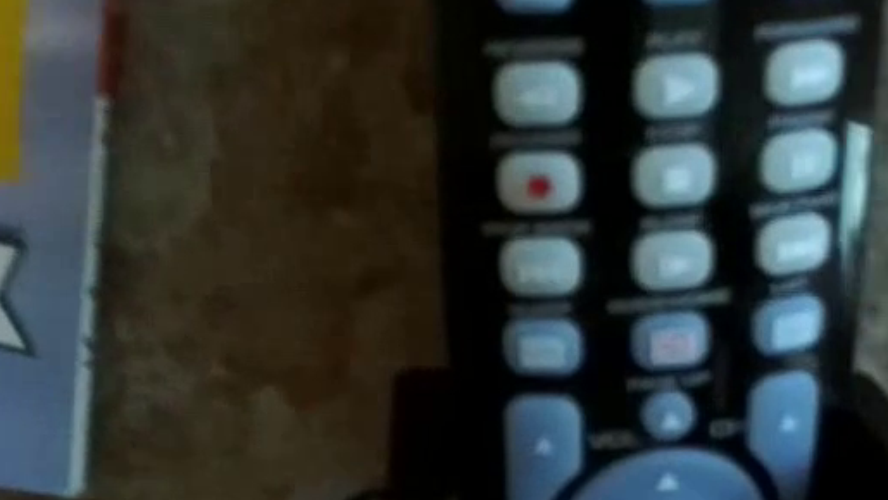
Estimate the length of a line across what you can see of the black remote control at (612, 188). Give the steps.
True size: about 4.5 cm
Endpoints: (444, 188), (866, 188)
Apparent size = 866 - 444 = 422 px
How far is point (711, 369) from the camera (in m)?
0.138
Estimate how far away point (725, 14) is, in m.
0.125
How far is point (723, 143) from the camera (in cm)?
12.9
